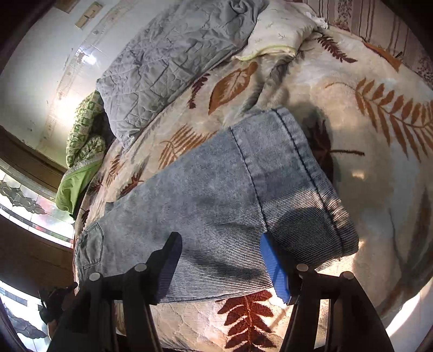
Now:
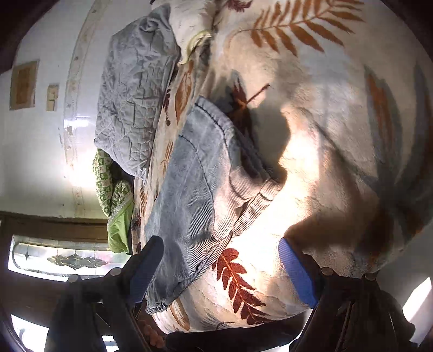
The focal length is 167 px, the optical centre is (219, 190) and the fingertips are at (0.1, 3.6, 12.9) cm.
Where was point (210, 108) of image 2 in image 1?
[293, 126]
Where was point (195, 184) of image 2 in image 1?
[236, 202]
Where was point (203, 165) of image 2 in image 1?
[258, 185]
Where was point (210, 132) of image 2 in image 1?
[281, 153]
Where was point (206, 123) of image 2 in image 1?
[279, 139]
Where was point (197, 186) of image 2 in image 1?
[241, 207]
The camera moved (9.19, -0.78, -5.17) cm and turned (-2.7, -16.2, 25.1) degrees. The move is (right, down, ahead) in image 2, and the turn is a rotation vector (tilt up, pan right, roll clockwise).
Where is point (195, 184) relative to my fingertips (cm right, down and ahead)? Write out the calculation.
In image 1: (236, 202)
Lens distortion: small
Without the rotation = (236, 202) rotated by (2.7, 16.2, -25.1) degrees = (287, 175)
Disparity in x = 287 − 195 = 92 px
Pixels from centre = 287 − 219 = 68 px
Depth = (focal length × move right − pixels from centre × move ahead) / disparity = (167 × 9.19 − 68 × (-5.17)) / 92 = (1534.73 − (-351.56)) / 92 = 1886.29 / 92 = 20.5 cm
Right of the camera = (x − centre x) × depth / focal length = (195 − 219) × 20.5 / 167 = -2.9 cm
Down from the camera = (y − centre y) × depth / focal length = (184 − 190) × 20.5 / 167 = -0.7 cm
Offset = (right, down, depth) − fingertips = (-2.9, -0.7, 20.5) − (0.1, 3.6, 12.9) = (-3.0, -4.3, 7.6) cm
Between the fingers? no
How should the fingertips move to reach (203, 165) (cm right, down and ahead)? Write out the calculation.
In image 1: (258, 185)
Lens distortion: small
Without the rotation = (258, 185) rotated by (2.7, 16.2, -25.1) degrees = (303, 147)
Disparity in x = 303 − 203 = 100 px
Pixels from centre = 303 − 219 = 84 px
Depth = (focal length × move right − pixels from centre × move ahead) / disparity = (167 × 9.19 − 84 × (-5.17)) / 100 = (1534.73 − (-434.28)) / 100 = 1969.01 / 100 = 19.7 cm
Right of the camera = (x − centre x) × depth / focal length = (203 − 219) × 19.7 / 167 = -1.9 cm
Down from the camera = (y − centre y) × depth / focal length = (165 − 190) × 19.7 / 167 = -2.9 cm
Offset = (right, down, depth) − fingertips = (-1.9, -2.9, 19.7) − (0.1, 3.6, 12.9) = (-2.0, -6.5, 6.8) cm
Between the fingers? no
